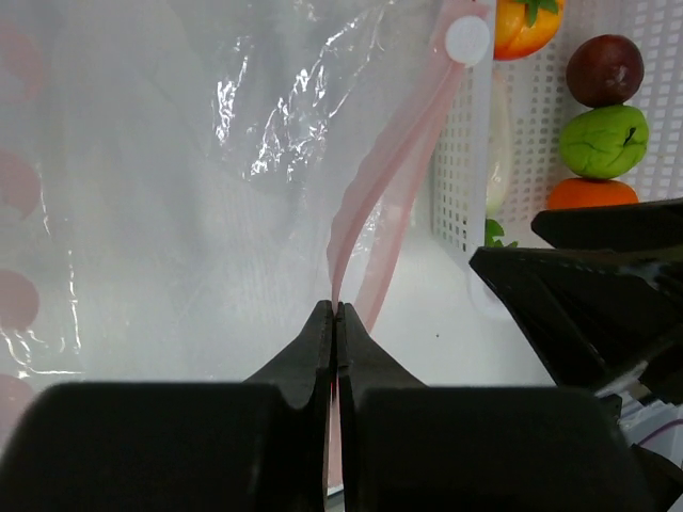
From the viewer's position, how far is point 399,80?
33.6cm

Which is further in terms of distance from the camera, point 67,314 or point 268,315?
point 268,315

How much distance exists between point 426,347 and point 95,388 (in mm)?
408

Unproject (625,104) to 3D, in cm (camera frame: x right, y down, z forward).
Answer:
(27.3, -15.1, 39.7)

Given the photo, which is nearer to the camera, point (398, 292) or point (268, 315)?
point (268, 315)

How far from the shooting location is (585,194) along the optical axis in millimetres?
379

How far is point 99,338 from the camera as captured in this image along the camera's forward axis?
301 mm

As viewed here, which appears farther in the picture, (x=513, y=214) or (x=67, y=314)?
(x=513, y=214)

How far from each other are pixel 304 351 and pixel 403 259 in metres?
0.29

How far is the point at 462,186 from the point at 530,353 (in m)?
0.28

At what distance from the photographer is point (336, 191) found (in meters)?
0.34

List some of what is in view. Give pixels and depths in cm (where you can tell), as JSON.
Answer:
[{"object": "white slider", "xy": [467, 40]}, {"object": "crinkly clear pouch", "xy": [160, 192]}, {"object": "tray", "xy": [461, 160], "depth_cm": 30.0}]

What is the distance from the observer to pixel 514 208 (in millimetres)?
417

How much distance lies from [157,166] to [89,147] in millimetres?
42

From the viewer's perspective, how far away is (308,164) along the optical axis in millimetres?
327

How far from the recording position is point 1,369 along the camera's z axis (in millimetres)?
282

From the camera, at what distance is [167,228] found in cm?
29.9

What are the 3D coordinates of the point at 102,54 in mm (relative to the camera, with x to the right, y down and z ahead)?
(-151, -129, 259)
